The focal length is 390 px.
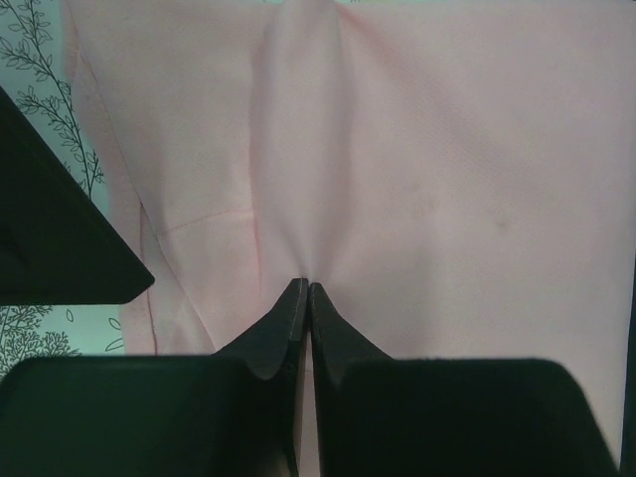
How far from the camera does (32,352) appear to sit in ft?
0.548

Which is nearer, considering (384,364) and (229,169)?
(384,364)

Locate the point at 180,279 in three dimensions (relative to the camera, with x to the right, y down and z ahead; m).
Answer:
(-0.056, 0.016, 0.167)

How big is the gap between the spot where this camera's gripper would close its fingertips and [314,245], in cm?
2.0

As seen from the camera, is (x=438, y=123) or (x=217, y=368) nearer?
(x=217, y=368)

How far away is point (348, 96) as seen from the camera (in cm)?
15.9

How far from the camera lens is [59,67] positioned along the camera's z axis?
0.522 feet

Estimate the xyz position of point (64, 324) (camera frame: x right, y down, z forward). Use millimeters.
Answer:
(-107, 36, 167)

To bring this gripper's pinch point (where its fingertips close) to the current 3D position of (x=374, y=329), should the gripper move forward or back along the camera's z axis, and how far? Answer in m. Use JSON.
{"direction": "forward", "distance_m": 0.023}

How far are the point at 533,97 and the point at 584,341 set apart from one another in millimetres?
114

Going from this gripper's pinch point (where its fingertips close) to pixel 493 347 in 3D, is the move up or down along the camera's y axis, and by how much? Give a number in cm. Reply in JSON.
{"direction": "down", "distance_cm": 3.0}

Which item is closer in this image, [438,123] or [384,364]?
[384,364]

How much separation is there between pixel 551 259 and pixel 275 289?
0.125 m

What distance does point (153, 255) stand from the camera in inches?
6.61

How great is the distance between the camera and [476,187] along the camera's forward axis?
171 mm

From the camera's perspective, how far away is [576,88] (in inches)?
6.50

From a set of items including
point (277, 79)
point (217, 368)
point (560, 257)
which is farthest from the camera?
point (560, 257)

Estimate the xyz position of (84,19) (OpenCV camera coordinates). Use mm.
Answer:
(-91, -90, 156)

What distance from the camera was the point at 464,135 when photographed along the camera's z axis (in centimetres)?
16.6

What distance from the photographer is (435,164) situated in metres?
0.169

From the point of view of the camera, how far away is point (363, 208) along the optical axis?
16.8cm

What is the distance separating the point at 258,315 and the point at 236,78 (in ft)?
0.329

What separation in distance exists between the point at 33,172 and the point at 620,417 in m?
0.261

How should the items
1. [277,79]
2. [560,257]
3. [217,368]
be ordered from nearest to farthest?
[217,368] < [277,79] < [560,257]

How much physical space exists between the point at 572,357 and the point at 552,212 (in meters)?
0.069

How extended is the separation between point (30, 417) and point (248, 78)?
15.2 cm

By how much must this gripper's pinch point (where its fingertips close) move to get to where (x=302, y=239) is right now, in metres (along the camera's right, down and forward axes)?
(-0.002, -0.019, 0.011)
